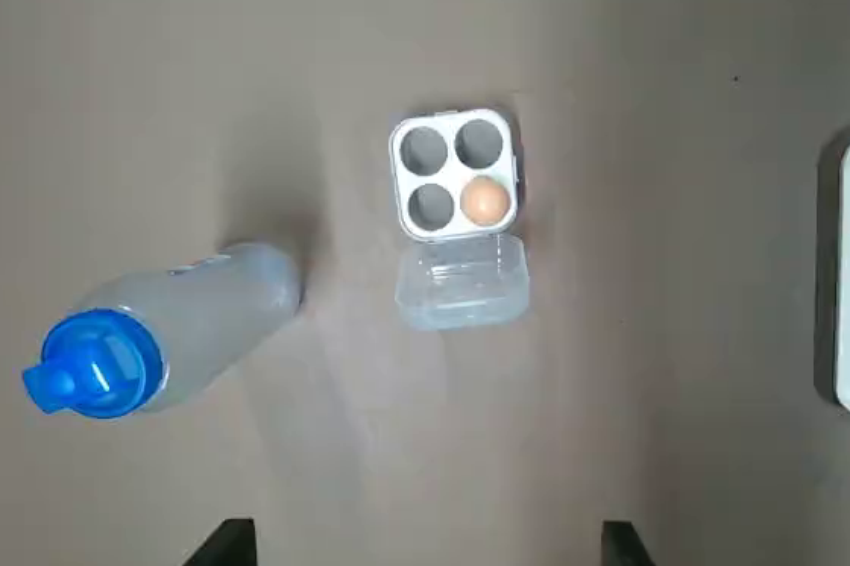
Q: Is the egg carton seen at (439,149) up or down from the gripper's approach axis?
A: Up.
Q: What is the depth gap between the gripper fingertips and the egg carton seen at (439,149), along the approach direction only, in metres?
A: Roughly 0.370m.
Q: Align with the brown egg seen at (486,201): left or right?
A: Right.
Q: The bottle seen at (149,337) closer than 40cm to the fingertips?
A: Yep.
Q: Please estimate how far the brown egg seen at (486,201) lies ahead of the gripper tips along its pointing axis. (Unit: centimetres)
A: Roughly 34.1cm.
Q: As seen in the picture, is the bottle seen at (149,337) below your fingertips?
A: Nope.
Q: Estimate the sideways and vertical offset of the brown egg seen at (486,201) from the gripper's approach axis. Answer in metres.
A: Right 0.021m / up 0.121m.
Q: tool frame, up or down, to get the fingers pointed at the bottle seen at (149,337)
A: Up.
